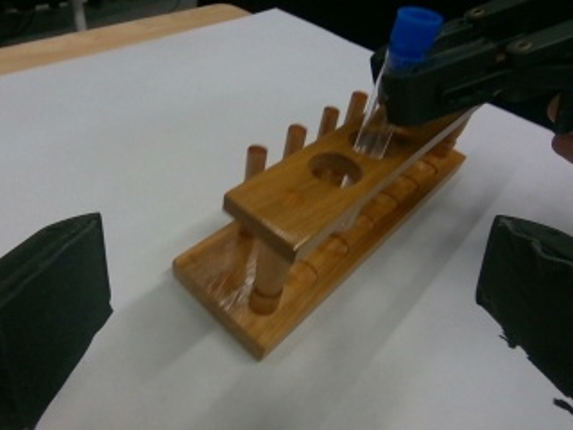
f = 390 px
Operator: So how far away from us is the tube seen at [400, 54] in this picture, in inches?
Robot: Maybe 6.1in.
Operator: I'm trying to tell which is farther from the camera, the surface at [237, 276] or the wooden rack seen at [307, 223].
Robot: That would be the surface at [237, 276].
Operator: What's the depth of the surface at [308, 88] in this frame, in inches?
Robot: About 15.5in.
Operator: Depth estimate for the surface at [391, 104], please. I need it in inches.
Robot: 6.3in.
Operator: Tell me the distance from the viewpoint to the surface at [384, 346]. I need it in inches.
Robot: About 8.1in.
Operator: I want to know how far the wooden rack seen at [307, 223] is from the surface at [58, 60]. I need it in inches.
Robot: My estimate is 15.3in.
